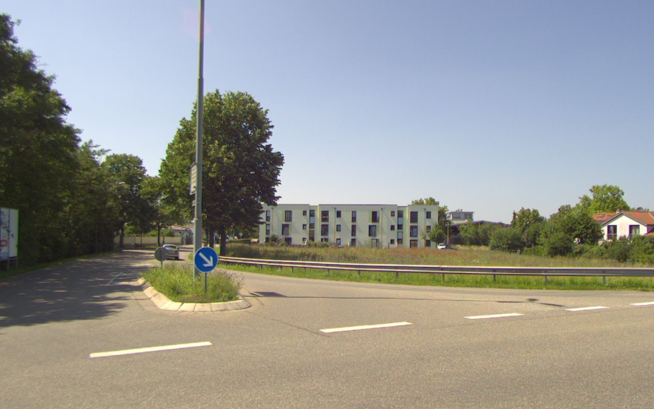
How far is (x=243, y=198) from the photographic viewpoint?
3898 cm

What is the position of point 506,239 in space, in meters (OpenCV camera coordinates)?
(27.93, 5.24, 71.50)

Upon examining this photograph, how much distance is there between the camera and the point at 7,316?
9.01 m

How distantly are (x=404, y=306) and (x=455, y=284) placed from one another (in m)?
6.73

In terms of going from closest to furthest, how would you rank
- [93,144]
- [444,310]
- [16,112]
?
1. [444,310]
2. [16,112]
3. [93,144]

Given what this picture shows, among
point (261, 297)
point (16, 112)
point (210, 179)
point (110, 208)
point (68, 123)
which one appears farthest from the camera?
point (110, 208)

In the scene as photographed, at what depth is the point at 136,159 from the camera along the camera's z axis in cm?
7421

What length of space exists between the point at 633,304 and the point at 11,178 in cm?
2838

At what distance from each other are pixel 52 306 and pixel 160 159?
30.5 m

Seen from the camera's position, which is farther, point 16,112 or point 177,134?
point 177,134

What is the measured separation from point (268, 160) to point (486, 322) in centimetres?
3454

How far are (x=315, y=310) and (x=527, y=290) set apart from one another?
771 cm

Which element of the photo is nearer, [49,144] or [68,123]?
[49,144]

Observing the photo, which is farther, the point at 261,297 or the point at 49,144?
the point at 49,144

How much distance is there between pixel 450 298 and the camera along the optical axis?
11.7 metres

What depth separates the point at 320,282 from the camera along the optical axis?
16193 millimetres

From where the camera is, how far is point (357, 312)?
30.7 ft

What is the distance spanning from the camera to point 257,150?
3793cm

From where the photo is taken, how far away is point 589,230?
62154 mm

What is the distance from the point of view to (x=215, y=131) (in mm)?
41356

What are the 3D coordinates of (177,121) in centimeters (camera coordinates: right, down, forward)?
(-1264, -672, 3999)

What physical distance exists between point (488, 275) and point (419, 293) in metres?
6.18

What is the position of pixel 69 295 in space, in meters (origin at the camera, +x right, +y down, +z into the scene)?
(-6.79, 2.32, 12.29)
